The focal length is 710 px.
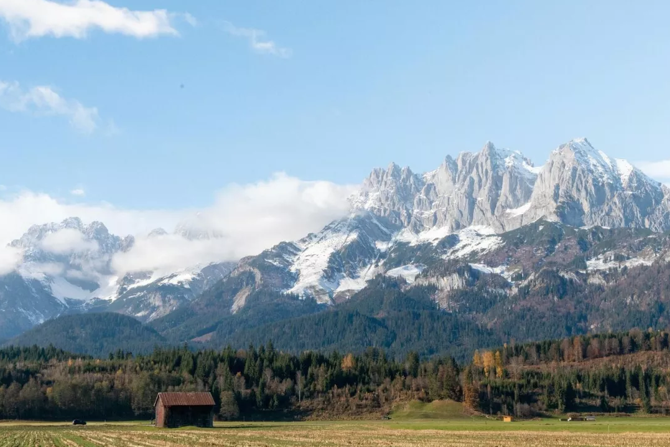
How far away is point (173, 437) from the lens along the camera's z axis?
81.7 meters

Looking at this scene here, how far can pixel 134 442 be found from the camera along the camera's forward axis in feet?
230

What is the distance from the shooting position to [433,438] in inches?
3053

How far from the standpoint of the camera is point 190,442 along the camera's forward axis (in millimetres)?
69365

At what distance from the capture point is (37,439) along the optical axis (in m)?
81.0

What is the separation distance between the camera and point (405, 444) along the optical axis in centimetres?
6596

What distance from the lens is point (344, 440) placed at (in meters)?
74.1
